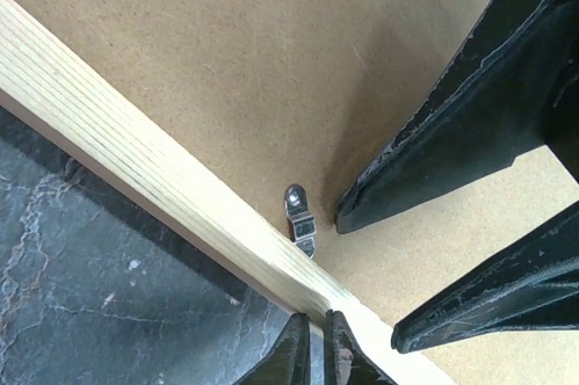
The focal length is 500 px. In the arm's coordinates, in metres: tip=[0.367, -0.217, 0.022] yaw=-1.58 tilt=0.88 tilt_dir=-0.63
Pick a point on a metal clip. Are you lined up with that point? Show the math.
Metal clip: at (297, 210)
Going straight down, the gripper lands at: (284, 307)
Gap right in the picture ≈ -0.001 m
Gap up in the picture ≈ 0.032 m
Picture right, in the arm's axes = (cos(yaw), sin(yaw)) = (cos(-1.58), sin(-1.58)) = (-0.009, -1.000)
Picture up, in the arm's axes = (-sin(yaw), cos(yaw)) = (1.000, -0.009)
Move = gap right * picture right + gap up * picture up = -0.001 * (-0.009, -1.000) + 0.032 * (1.000, -0.009) = (0.032, 0.001) m
Target = tip + move = (0.367, -0.217) + (0.032, 0.001) = (0.399, -0.216) m
Length of the move = sqrt(0.032^2 + 0.001^2) = 0.032 m
Lined up (within 0.02 m)? 0.032 >= 0.02, so no
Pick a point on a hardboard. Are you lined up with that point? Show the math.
Hardboard: at (281, 68)
Going straight down, the gripper lands at: (284, 307)
Gap right in the picture ≈ -0.007 m
Gap up in the picture ≈ 0.071 m
Picture right, in the arm's axes = (cos(yaw), sin(yaw)) = (cos(-1.58), sin(-1.58)) = (-0.009, -1.000)
Picture up, in the arm's axes = (-sin(yaw), cos(yaw)) = (1.000, -0.009)
Move = gap right * picture right + gap up * picture up = -0.007 * (-0.009, -1.000) + 0.071 * (1.000, -0.009) = (0.071, 0.006) m
Target = tip + move = (0.367, -0.217) + (0.071, 0.006) = (0.438, -0.211) m
Length of the move = sqrt(0.071^2 + 0.006^2) = 0.071 m
Lined up (within 0.02 m)? 0.071 >= 0.02, so no
